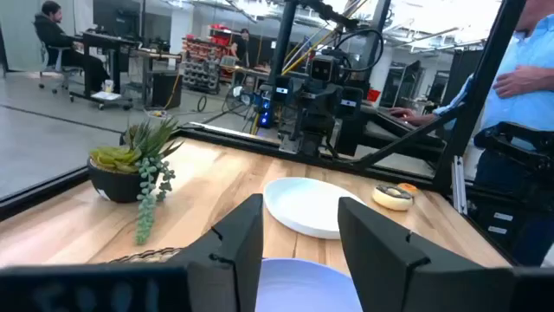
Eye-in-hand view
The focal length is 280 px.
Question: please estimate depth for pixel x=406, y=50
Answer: 3.409 m.

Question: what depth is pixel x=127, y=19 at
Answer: 3.525 m.

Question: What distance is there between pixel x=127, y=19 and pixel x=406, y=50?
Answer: 3.513 m.

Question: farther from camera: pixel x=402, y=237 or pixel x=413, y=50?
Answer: Pixel x=413, y=50.

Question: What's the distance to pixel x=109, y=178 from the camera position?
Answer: 0.374 m.

